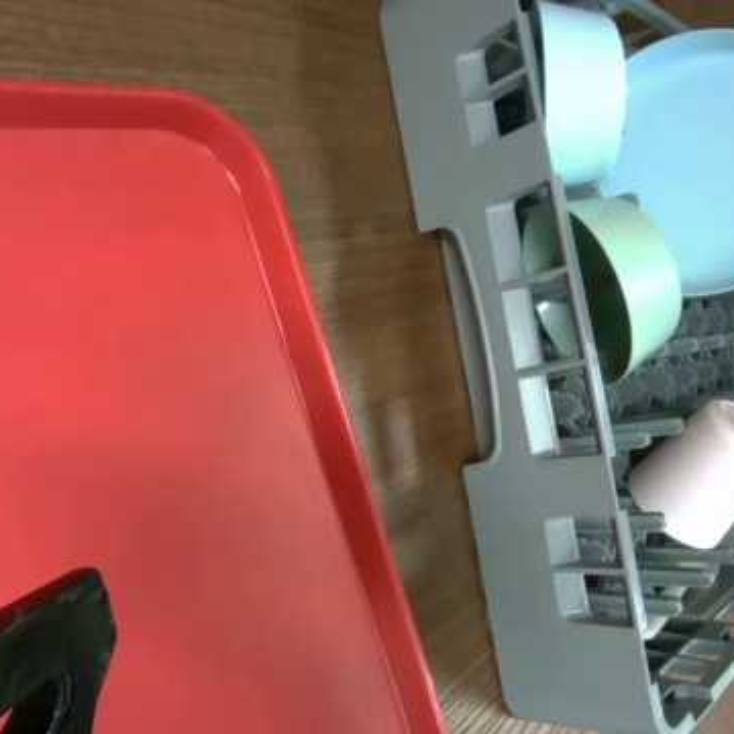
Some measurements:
Q: Do you need to move left to be aligned with the cup seen at (696,480)? Write 1 for yes and 0 for no.
A: 0
Q: What forward advance puts the fingertips level with the cup seen at (696,480), in cm?
A: 28.4
